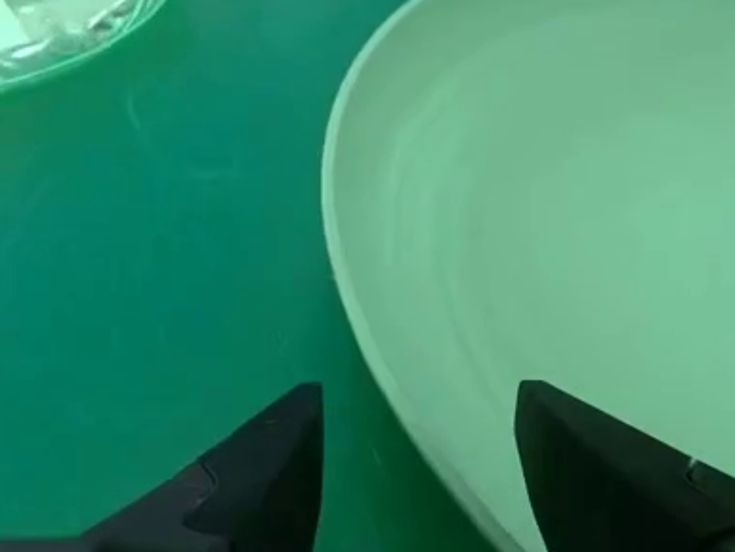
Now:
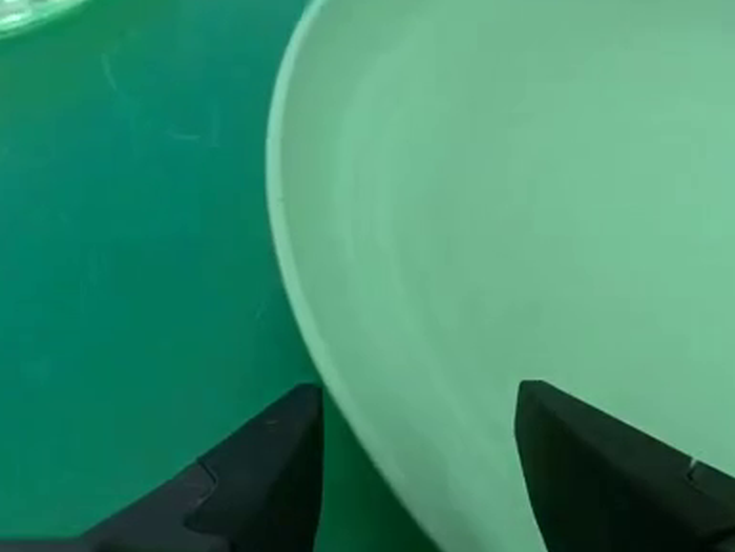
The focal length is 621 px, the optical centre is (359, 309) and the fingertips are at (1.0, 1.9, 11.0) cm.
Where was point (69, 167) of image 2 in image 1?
[96, 208]
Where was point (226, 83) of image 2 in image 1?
[245, 124]
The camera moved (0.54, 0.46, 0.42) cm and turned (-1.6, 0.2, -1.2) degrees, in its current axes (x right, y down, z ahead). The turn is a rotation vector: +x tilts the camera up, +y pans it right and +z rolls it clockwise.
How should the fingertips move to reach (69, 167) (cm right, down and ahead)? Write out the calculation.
Same point in image 1: (96, 208)
Lens distortion: small
Without the rotation = (96, 208) rotated by (1.6, -0.2, 1.2) degrees = (94, 184)
Parallax in x = 94 − 69 = 25 px
Pixels from centre = 94 − 359 = -265 px
Depth = (focal length × move right − pixels from centre × move ahead) ÷ parallax = (621 × 0.54 − (-265) × 0.42) ÷ 25 = (335.34 − (-111.3)) ÷ 25 = 446.64 ÷ 25 = 17.9 cm
Right of the camera = (x − centre x) × depth ÷ focal length = (69 − 359) × 17.9 ÷ 621 = -8.4 cm
Down from the camera = (y − centre y) × depth ÷ focal length = (167 − 309) × 17.9 ÷ 621 = -4.1 cm
From the fingertips = (right, down, depth) − fingertips = (-8.4, -4.1, 17.9) − (1.0, 1.9, 11.0) = (-9.4, -6.0, 6.9) cm
Between the fingers? no
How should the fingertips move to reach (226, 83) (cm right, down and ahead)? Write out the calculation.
Same point in image 1: (245, 124)
Lens distortion: small
Without the rotation = (245, 124) rotated by (1.6, -0.2, 1.2) degrees = (246, 102)
Parallax in x = 246 − 226 = 20 px
Pixels from centre = 246 − 359 = -113 px
Depth = (focal length × move right − pixels from centre × move ahead) ÷ parallax = (621 × 0.54 − (-113) × 0.42) ÷ 20 = (335.34 − (-47.46)) ÷ 20 = 382.8 ÷ 20 = 19.1 cm
Right of the camera = (x − centre x) × depth ÷ focal length = (226 − 359) × 19.1 ÷ 621 = -4.1 cm
Down from the camera = (y − centre y) × depth ÷ focal length = (83 − 309) × 19.1 ÷ 621 = -7.0 cm
From the fingertips = (right, down, depth) − fingertips = (-4.1, -7.0, 19.1) − (1.0, 1.9, 11.0) = (-5.1, -8.9, 8.1) cm
Between the fingers? no
